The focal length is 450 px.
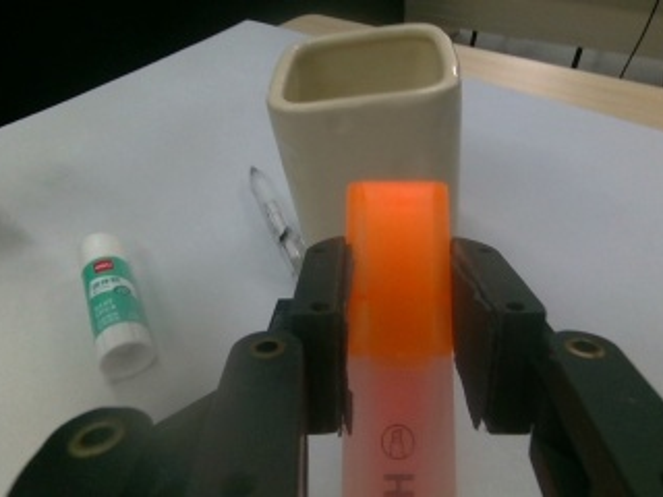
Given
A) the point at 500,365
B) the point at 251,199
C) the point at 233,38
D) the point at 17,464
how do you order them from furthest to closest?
1. the point at 233,38
2. the point at 251,199
3. the point at 17,464
4. the point at 500,365

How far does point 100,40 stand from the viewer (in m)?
0.801

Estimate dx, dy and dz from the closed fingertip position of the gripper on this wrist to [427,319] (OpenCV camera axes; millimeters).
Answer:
(2, 6, -33)

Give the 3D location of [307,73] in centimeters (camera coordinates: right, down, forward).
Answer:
(-1.2, -9.1, 23.4)

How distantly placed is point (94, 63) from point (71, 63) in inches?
1.44

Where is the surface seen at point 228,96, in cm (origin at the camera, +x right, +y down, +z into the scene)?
(-10.0, -15.0, 44.9)

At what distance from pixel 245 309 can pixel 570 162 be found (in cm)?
23.0

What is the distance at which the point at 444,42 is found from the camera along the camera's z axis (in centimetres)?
20.4

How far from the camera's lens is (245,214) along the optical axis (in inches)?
12.27

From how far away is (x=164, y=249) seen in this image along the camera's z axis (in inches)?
11.77

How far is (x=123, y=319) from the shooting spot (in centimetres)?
22.8

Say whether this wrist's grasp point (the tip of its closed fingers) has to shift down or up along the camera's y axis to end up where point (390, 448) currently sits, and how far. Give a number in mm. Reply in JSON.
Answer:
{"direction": "down", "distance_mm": 28}

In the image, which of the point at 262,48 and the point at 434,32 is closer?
the point at 434,32

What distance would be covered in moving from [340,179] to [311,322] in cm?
13.5

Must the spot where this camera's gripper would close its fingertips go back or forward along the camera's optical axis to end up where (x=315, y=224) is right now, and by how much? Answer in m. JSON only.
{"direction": "forward", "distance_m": 0.110}

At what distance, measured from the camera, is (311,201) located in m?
0.212

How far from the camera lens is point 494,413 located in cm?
7.1

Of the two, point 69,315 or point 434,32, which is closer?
point 434,32

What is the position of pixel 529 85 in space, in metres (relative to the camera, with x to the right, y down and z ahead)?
(0.188, -0.154, 0.414)

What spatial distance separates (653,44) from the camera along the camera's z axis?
3.823ft

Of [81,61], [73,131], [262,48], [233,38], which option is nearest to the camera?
[73,131]

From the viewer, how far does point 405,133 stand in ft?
0.590

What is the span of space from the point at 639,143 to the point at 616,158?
25mm

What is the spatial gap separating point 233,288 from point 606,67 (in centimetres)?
185.1

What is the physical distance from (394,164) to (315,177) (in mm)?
35

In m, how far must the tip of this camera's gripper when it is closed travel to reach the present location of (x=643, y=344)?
0.155

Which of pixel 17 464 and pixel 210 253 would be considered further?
pixel 210 253
